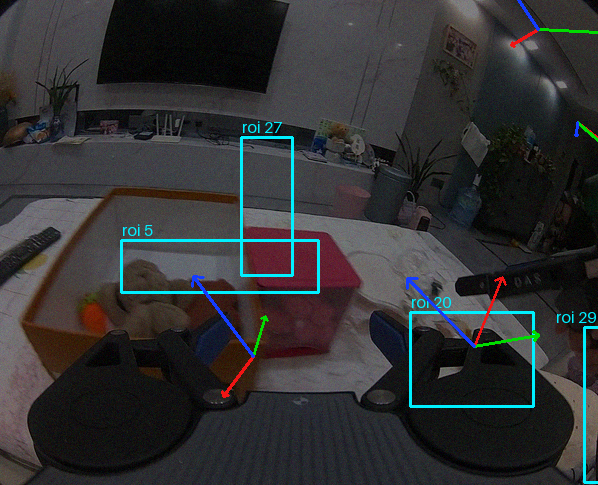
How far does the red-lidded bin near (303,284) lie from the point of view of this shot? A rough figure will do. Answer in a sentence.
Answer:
The red-lidded bin near (303,284) sits about 27 cm away.
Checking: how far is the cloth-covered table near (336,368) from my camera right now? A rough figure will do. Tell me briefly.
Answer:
Close to 33 cm.
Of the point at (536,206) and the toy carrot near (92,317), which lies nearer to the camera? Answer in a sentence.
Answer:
It's the toy carrot near (92,317).
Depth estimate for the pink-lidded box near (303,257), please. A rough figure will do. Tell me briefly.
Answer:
About 31 cm.
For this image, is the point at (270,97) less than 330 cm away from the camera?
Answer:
Yes.
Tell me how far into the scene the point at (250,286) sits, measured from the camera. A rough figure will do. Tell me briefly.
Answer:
Roughly 25 cm.
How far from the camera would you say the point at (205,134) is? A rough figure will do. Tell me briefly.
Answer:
Depth: 171 cm.
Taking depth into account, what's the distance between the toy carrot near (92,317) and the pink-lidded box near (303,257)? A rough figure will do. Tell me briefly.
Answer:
25 cm or so.
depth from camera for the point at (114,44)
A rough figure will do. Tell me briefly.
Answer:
Roughly 110 cm from the viewpoint.
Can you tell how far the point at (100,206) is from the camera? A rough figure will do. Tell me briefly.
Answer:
Depth: 31 cm.
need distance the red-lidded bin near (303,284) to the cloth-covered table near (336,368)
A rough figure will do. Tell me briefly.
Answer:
Roughly 13 cm.
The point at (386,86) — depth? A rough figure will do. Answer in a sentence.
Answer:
I'd say 180 cm.
